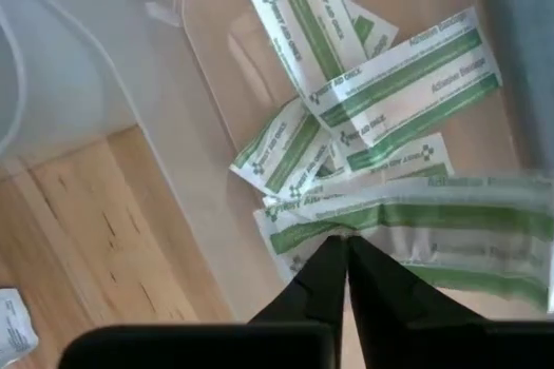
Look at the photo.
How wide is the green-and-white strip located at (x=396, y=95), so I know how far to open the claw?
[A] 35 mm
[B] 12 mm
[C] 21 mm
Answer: [A]
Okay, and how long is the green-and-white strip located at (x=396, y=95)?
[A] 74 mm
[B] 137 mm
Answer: [A]
